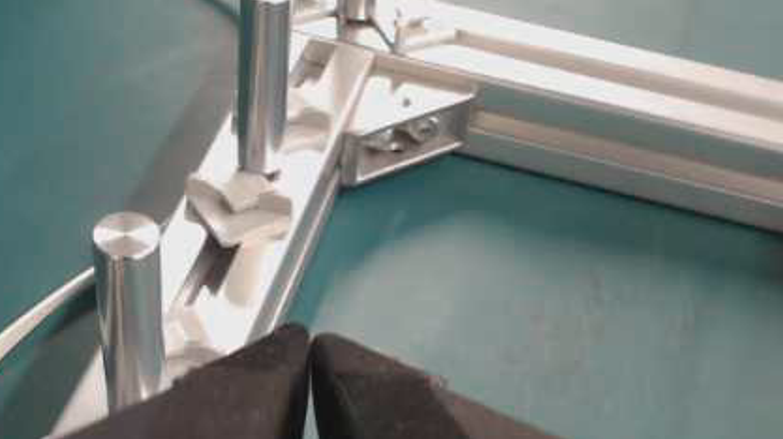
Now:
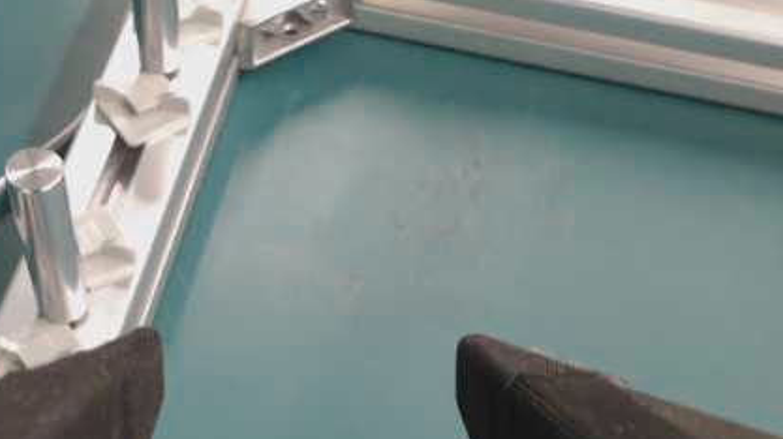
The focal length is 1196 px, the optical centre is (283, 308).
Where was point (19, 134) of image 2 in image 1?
hidden
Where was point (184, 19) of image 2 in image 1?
[290, 118]
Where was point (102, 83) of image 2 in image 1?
[196, 176]
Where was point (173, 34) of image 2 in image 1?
[278, 132]
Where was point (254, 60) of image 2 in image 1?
[357, 177]
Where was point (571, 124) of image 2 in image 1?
[704, 266]
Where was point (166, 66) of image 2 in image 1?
[267, 166]
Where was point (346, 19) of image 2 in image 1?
[458, 142]
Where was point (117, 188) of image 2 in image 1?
[204, 291]
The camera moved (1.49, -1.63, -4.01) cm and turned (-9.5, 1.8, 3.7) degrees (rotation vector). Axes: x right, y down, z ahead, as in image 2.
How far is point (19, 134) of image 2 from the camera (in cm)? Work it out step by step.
Same point in image 1: hidden, so can't triangulate
Depth by eye ≈ 35.2 cm
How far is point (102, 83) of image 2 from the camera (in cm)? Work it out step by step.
Same point in image 1: (196, 176)
Lens distortion: small
Corrected for the turn = (196, 176) rotated by (9.5, -1.8, -3.7) degrees = (139, -24)
Shift in y = -24 − 83 = -107 px
Pixels from centre = -24 − 308 = -332 px
Depth = (focal length × move down − pixels from centre × move ahead) / shift = (1196 × (-1.63) − (-332) × (-4.01)) / (-107) = (-1949.48 − 1331.32) / (-107) = -3280.8 / (-107) = 30.7 cm
